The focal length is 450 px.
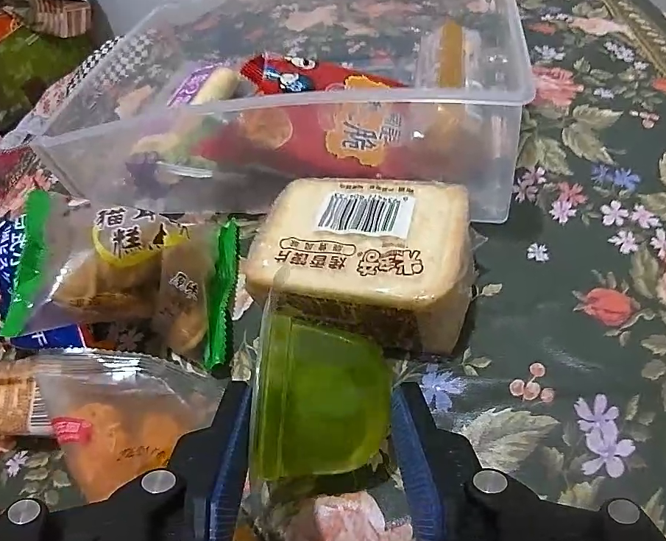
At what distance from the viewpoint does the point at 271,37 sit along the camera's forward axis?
0.299 m

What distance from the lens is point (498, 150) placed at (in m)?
0.159

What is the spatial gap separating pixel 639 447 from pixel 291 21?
314 millimetres

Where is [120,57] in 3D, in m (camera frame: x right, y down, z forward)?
(-0.142, -0.146, 0.261)

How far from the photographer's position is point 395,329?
14.7cm

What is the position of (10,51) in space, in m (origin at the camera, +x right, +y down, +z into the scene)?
(-1.035, -0.725, 1.079)

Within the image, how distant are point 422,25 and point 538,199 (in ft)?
0.494

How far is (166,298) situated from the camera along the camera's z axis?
0.541 feet

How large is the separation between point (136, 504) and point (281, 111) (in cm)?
14.2

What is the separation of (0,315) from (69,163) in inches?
3.59

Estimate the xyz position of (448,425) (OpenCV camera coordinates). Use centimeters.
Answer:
(3.8, 5.0, 14.0)

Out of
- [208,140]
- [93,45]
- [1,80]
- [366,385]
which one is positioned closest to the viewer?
[366,385]

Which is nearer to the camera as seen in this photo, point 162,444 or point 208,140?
point 162,444

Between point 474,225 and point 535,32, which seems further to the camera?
point 535,32

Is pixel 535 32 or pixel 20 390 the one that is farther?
pixel 535 32

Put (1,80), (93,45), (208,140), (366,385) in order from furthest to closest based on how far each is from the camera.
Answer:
(93,45) → (1,80) → (208,140) → (366,385)

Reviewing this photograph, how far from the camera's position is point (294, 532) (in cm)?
12.7

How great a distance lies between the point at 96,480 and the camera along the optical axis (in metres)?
0.110

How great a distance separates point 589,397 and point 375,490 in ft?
0.255

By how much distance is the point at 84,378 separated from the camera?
138 mm

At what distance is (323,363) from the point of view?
0.373 feet

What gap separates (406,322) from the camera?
14.2cm

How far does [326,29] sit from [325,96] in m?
0.166
